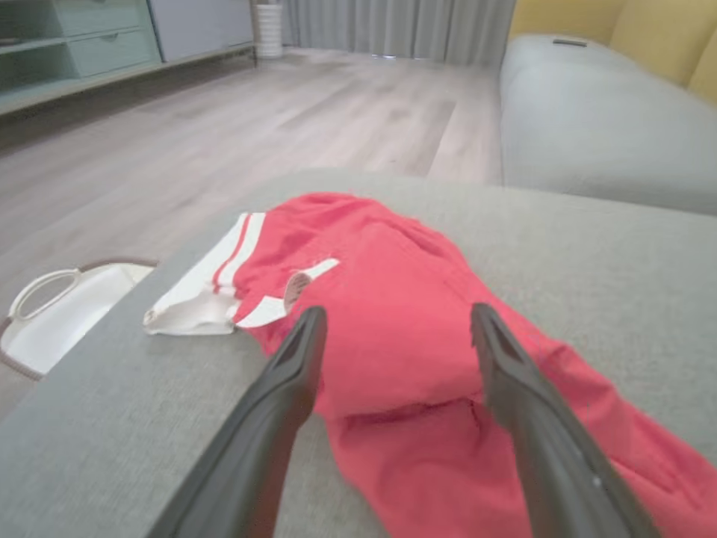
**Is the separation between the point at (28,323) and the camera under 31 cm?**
nope

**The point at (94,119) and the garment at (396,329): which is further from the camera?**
point at (94,119)

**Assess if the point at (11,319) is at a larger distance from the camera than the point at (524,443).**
yep

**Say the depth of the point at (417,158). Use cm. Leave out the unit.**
144

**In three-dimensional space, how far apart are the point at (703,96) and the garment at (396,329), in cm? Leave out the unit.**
162

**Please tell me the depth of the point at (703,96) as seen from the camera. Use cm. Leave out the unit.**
110

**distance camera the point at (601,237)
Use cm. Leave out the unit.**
30

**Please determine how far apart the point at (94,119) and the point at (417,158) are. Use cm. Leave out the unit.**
150

